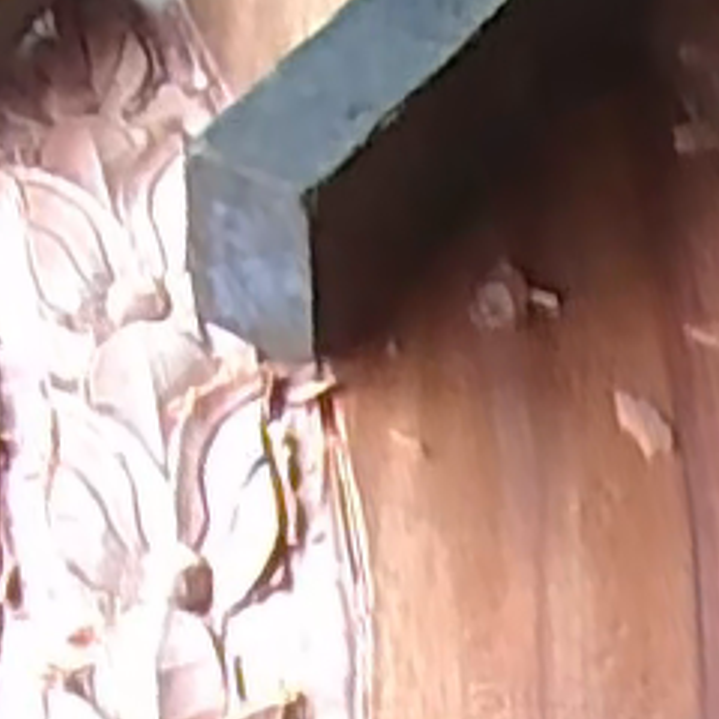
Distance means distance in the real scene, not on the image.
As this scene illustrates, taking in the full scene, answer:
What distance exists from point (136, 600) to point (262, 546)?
0.111 ft

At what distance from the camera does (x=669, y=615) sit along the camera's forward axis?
0.390 meters

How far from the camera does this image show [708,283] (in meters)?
0.468

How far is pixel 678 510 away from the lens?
412 mm

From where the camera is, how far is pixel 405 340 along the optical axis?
1.466 feet

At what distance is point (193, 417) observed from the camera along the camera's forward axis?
0.429 m

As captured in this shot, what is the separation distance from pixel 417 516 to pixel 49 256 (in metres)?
0.136

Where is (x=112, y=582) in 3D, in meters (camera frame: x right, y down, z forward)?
(-0.058, 0.053, 0.393)

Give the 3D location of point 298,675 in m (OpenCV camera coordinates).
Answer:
(-0.014, 0.072, 0.378)

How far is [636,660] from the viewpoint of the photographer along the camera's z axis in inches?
15.04

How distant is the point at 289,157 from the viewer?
407 millimetres

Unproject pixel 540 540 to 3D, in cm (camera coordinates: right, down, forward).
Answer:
(4.3, 4.3, 40.4)

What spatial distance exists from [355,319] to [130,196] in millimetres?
84

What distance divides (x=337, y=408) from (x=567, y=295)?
0.075m

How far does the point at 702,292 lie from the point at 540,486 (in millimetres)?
84

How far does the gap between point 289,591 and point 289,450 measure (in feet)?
0.140

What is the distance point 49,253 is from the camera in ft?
1.547

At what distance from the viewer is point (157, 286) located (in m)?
0.460
